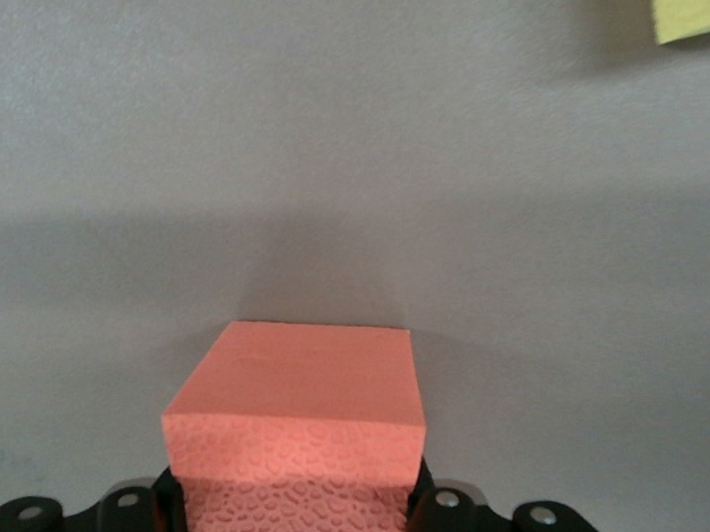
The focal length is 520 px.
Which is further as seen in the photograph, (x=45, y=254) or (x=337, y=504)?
(x=45, y=254)

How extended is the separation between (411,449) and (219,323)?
8.4 cm

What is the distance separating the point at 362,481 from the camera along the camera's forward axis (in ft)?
0.392

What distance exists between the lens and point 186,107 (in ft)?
0.514

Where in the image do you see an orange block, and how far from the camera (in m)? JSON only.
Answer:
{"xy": [294, 410], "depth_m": 0.117}

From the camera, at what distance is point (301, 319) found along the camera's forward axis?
0.171 metres

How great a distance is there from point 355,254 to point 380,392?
0.170 ft

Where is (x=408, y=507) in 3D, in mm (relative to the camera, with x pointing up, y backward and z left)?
(-58, -121, -13)

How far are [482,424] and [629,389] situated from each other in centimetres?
5.0

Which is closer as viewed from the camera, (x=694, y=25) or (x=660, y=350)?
(x=694, y=25)

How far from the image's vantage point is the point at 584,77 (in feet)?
0.496

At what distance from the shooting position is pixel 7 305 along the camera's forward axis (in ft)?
0.571

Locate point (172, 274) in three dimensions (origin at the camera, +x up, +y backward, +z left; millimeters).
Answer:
(-3, -169, 61)

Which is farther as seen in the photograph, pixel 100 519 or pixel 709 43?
pixel 709 43

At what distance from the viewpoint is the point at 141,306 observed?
172mm

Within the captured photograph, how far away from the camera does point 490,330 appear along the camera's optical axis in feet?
0.553

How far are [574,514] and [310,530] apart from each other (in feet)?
0.197

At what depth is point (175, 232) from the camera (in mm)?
166
